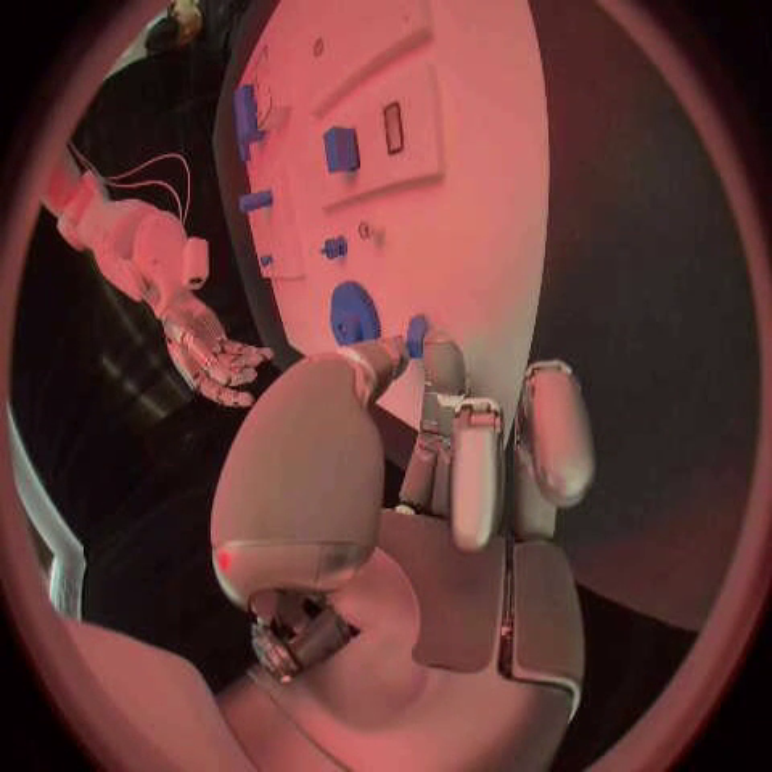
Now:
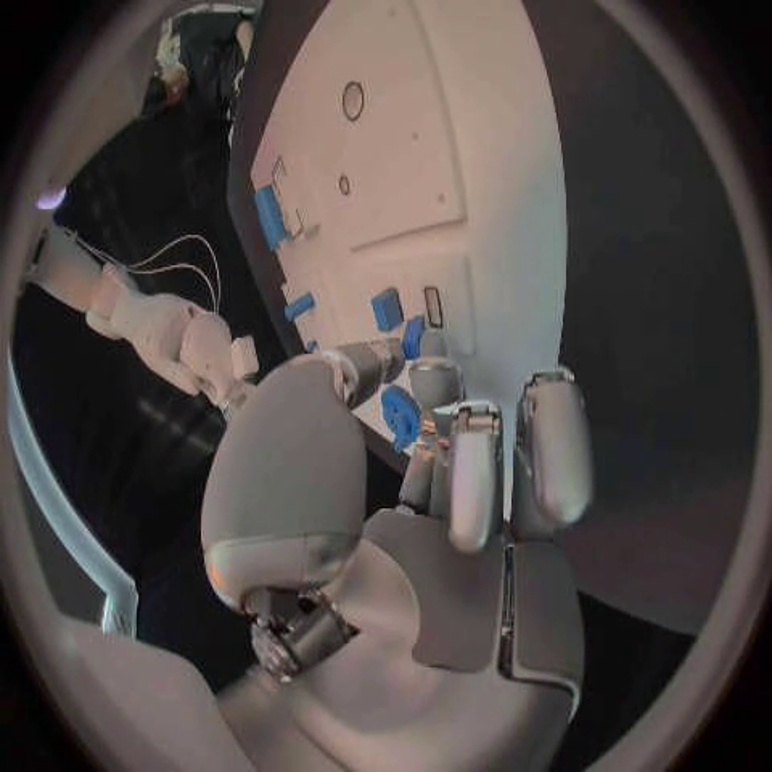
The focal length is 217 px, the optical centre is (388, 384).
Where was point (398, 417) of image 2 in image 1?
[346, 317]
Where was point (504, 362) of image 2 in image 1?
[478, 185]
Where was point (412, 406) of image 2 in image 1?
[364, 297]
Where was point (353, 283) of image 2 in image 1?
[313, 159]
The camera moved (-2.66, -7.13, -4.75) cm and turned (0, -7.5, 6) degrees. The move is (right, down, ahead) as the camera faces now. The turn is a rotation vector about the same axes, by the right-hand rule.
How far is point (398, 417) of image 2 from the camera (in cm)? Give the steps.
In image 1: (346, 317)
Lens distortion: too large to triangulate
Depth ≈ 23.2 cm
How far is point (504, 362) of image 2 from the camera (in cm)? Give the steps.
In image 1: (478, 185)
Lens distortion: too large to triangulate
Depth ≈ 12.5 cm
